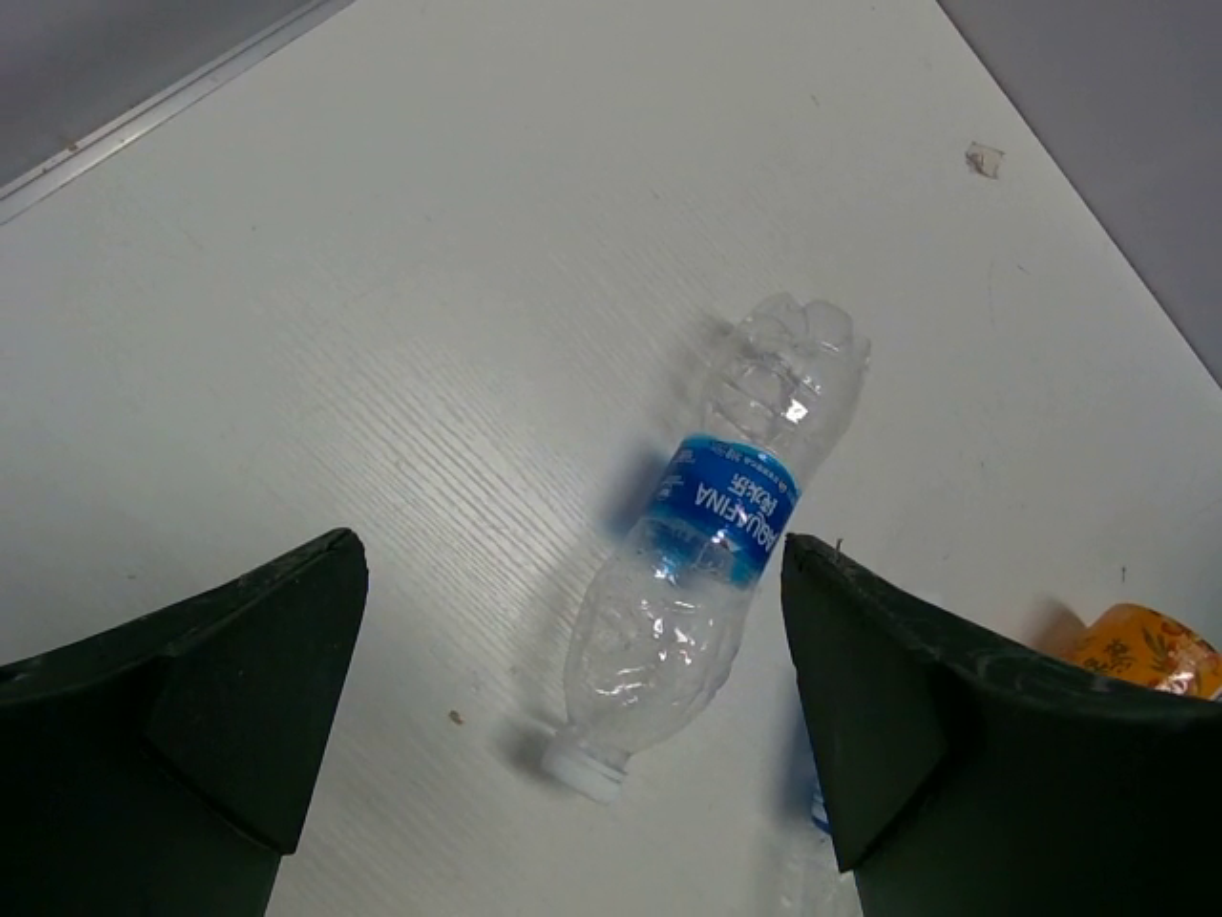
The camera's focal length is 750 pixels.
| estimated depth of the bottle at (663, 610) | 294 millimeters |
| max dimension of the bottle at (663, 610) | 221 millimeters |
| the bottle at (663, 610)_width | 52 millimeters |
